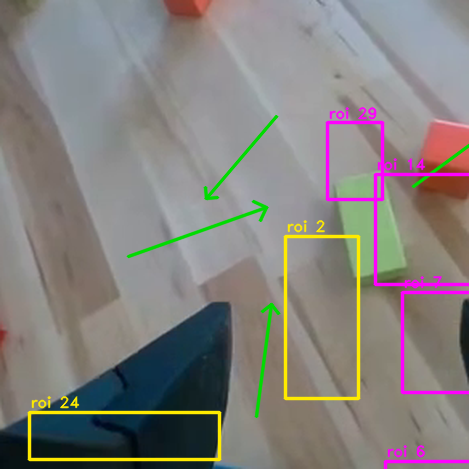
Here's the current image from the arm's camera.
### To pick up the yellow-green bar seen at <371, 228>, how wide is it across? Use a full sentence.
The yellow-green bar seen at <371, 228> has a width of 2.9 cm.

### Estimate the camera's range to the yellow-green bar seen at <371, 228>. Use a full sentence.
The depth of the yellow-green bar seen at <371, 228> is 29.1 cm.

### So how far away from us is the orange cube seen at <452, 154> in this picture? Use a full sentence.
In this image, the depth of the orange cube seen at <452, 154> is roughly 28.3 cm.

